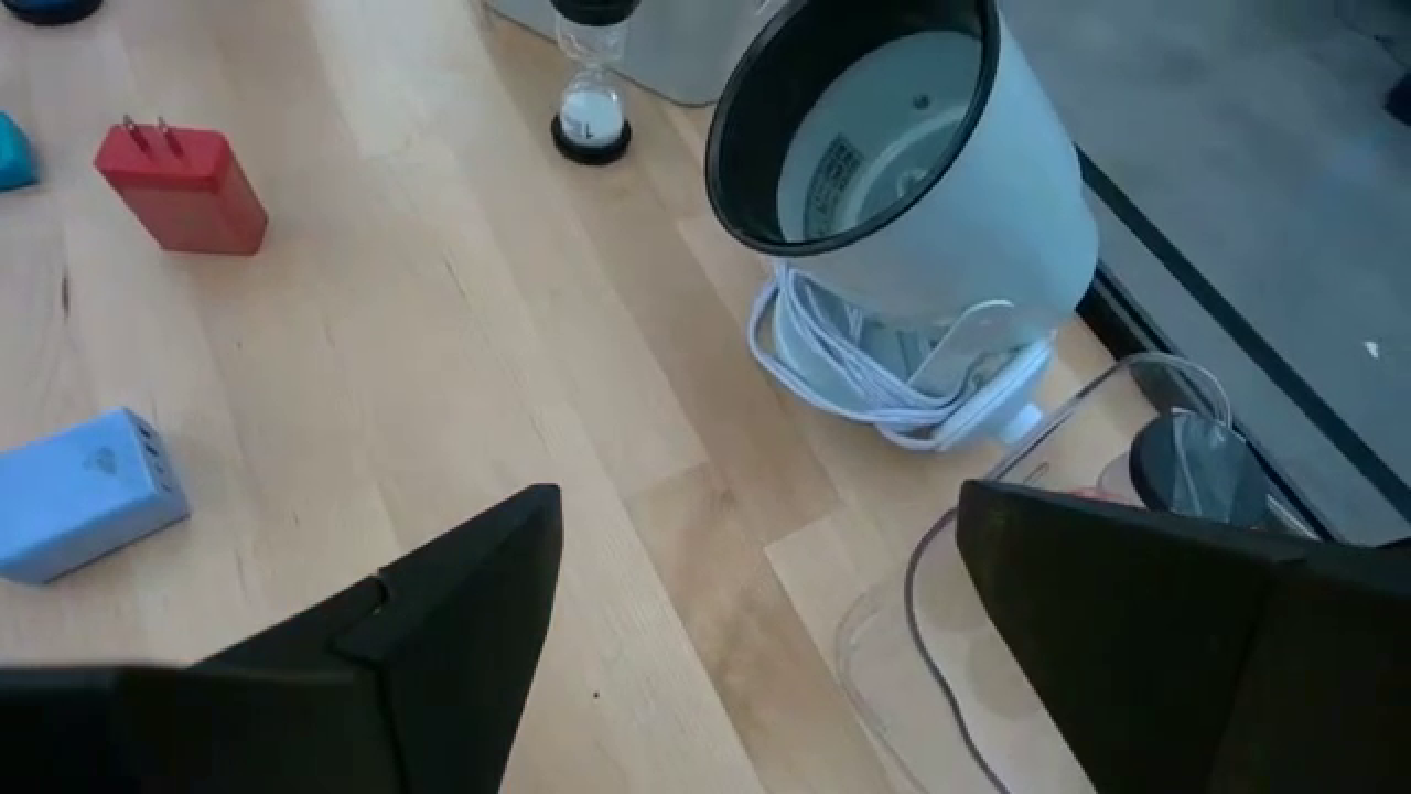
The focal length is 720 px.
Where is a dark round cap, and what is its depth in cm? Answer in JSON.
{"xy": [1198, 475], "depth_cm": 25.2}
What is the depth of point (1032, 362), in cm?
31.1
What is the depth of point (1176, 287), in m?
1.649
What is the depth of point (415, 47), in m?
0.439
